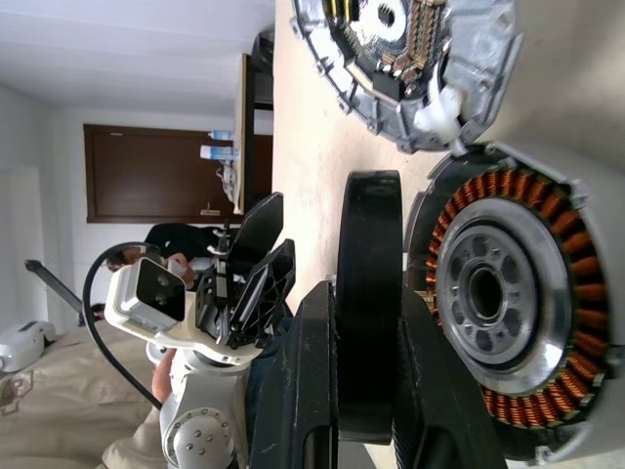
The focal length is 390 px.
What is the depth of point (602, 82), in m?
0.105
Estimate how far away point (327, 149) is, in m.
0.375
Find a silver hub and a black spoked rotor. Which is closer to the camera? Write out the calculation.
Silver hub: pixel (487, 292), depth ~ 12.1 cm
Black spoked rotor: pixel (368, 292), depth ~ 7.6 cm
Depths: 7.6 < 12.1
Closer: black spoked rotor
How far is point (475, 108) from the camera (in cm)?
10.7
